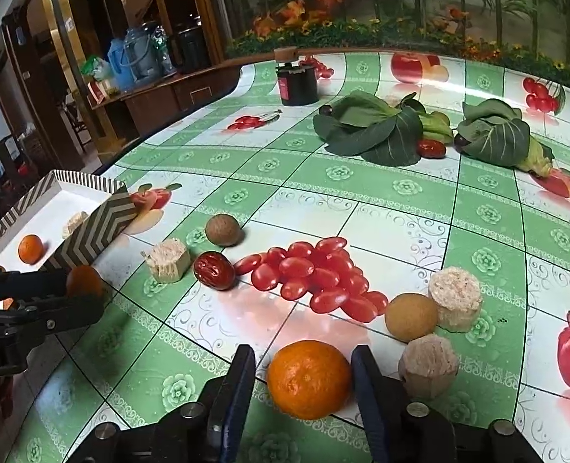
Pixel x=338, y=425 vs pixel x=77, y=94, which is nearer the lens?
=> pixel x=338, y=425
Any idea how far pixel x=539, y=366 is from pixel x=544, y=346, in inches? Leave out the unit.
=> 0.5
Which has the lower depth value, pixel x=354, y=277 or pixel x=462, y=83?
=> pixel x=354, y=277
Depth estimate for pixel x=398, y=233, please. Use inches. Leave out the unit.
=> 7.1
